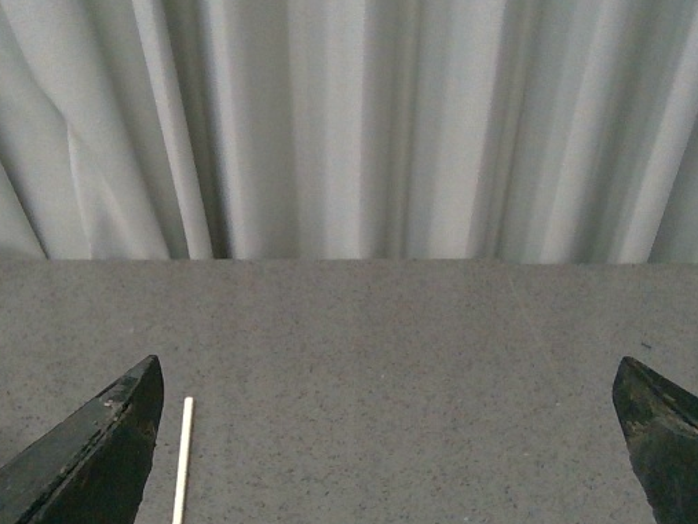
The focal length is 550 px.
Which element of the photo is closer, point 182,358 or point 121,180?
point 182,358

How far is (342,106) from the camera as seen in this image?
59.5cm

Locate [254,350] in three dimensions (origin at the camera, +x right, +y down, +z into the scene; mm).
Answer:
(-92, 85, 532)

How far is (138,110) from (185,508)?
16.63 inches

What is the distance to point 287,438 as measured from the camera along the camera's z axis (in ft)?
1.449

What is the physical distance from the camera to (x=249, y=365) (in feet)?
1.683

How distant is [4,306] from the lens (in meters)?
0.583

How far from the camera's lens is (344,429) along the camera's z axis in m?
0.450

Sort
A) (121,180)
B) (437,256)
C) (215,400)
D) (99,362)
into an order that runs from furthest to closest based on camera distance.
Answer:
(437,256) → (121,180) → (99,362) → (215,400)

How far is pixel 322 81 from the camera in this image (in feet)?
1.965

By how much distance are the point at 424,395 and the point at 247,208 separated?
0.313 m

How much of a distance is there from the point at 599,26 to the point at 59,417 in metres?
0.619

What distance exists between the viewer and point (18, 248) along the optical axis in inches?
25.89

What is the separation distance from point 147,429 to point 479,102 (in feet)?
1.825

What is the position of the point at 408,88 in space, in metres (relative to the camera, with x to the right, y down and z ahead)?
(0.067, -0.198, 0.621)

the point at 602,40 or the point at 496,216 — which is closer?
the point at 602,40

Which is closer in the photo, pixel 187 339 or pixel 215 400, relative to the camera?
pixel 215 400

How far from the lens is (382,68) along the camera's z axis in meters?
0.572

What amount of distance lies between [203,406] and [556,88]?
0.493 meters

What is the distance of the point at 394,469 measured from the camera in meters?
0.419

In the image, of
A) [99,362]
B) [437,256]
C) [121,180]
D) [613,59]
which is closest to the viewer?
[99,362]

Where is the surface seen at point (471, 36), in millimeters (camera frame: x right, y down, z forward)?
(124, -228, 551)

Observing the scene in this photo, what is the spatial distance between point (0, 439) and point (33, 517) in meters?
0.459
